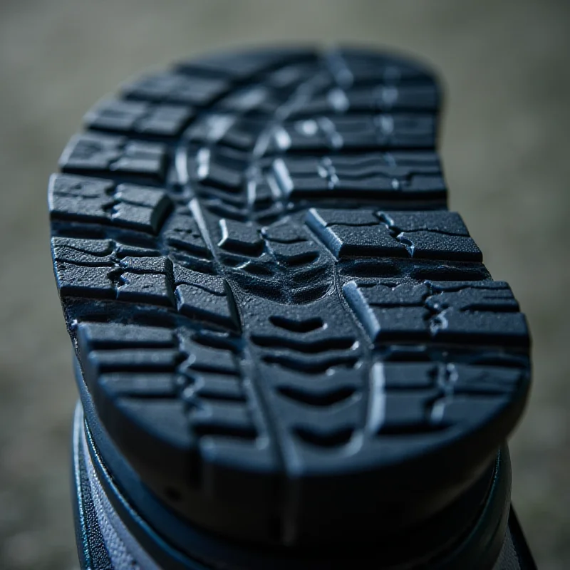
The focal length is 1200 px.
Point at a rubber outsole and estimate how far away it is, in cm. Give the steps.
Position in the image: (284, 295)
Endpoints: (163, 74), (409, 526)
Size in the image = √((409 - 163)² + (526 - 74)²) = 515 px
Physical size ≈ 11.5 cm
Distance = focal length · physical size / size in the image = 1200 · 11.5 / 515 = 26.8 cm
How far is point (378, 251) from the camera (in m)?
0.29
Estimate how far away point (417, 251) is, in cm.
28.8
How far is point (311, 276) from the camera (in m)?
0.28
